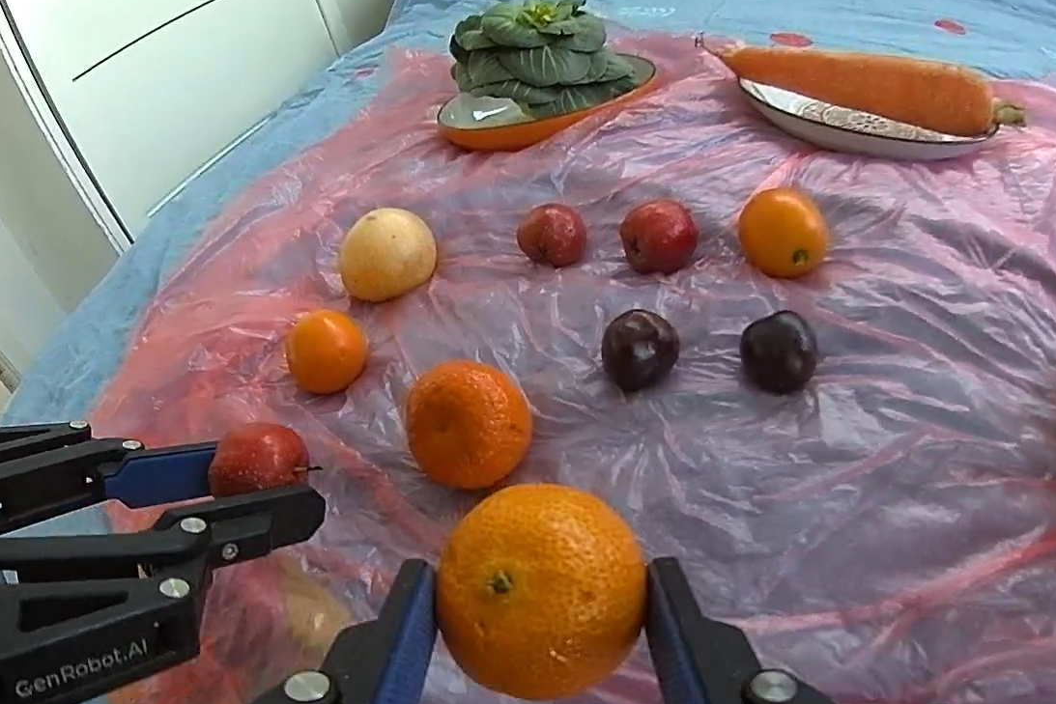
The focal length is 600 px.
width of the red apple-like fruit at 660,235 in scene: 3.5 centimetres
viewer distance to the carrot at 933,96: 26.8 centimetres
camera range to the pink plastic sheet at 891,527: 15.6 centimetres
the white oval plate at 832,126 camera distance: 28.3 centimetres
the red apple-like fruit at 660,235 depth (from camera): 25.0 centimetres
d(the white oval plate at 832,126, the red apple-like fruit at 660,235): 15.0 centimetres
